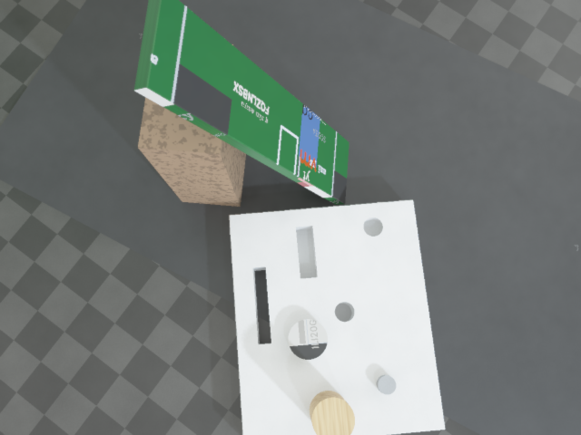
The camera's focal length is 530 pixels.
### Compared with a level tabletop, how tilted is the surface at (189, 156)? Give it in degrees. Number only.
90

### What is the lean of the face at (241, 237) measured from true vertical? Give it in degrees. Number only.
90

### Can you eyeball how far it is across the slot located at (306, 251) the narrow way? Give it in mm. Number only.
12

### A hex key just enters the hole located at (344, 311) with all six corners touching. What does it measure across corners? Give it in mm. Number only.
14

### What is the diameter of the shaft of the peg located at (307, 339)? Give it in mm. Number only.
26

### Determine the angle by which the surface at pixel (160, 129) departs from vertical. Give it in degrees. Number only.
90

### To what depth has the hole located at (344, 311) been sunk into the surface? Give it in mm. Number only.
18

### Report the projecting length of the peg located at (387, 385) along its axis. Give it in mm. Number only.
7

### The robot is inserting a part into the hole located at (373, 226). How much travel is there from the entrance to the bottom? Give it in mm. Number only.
10

